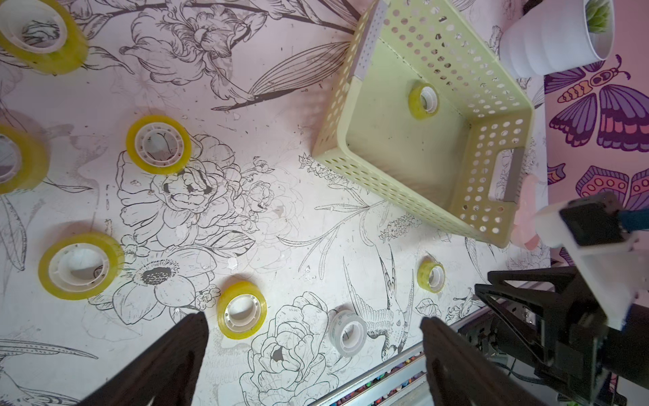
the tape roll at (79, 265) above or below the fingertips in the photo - Above.
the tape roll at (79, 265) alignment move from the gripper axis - Left: 19.6 centimeters and down: 4.3 centimeters.
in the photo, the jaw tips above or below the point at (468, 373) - Above.
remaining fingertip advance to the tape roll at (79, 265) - 8.2 centimeters.
